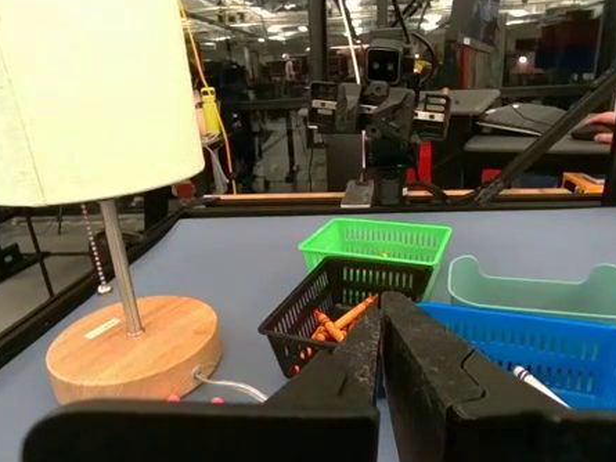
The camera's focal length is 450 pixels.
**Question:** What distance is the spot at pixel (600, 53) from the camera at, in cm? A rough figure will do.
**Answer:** 308 centimetres.

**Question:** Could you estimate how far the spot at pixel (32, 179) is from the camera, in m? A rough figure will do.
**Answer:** 0.28 metres.

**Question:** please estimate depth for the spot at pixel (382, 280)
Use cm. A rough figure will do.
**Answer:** 45 centimetres.

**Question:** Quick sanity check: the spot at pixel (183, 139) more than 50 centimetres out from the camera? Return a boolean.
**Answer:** False

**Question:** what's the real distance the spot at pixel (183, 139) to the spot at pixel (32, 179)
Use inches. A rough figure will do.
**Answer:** 4 inches.

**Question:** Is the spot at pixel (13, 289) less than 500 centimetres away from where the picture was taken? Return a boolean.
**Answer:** True

